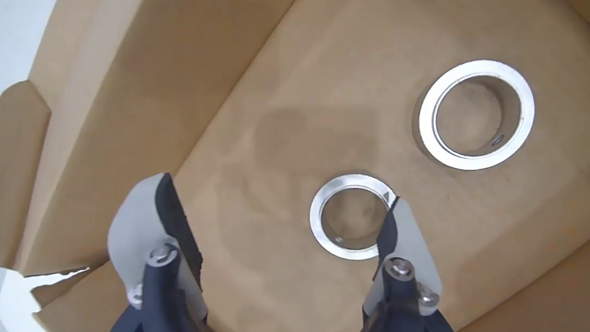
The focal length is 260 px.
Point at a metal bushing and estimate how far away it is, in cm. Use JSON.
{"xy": [510, 87], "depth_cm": 10.8}
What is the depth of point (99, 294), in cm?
17.7
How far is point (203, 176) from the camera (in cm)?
17.0
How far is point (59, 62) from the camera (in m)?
0.242
